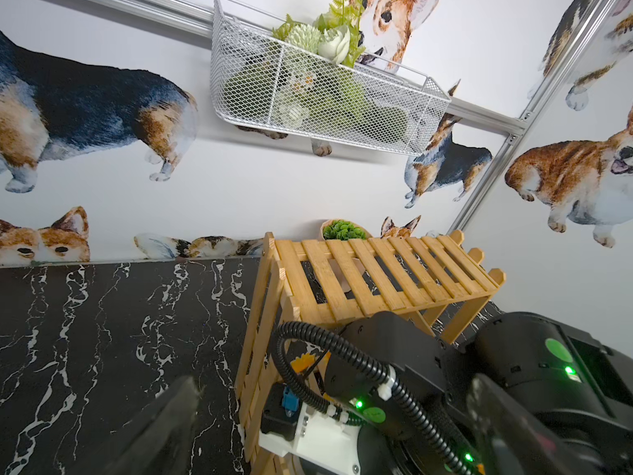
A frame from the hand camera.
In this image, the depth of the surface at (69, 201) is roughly 48.4 centimeters.
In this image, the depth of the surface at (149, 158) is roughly 48.7 centimeters.
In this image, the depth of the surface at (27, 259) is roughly 52.1 centimeters.
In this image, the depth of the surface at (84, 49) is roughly 38.4 centimeters.
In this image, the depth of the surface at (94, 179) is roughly 47.7 centimeters.
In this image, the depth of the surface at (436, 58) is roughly 56.4 centimeters.
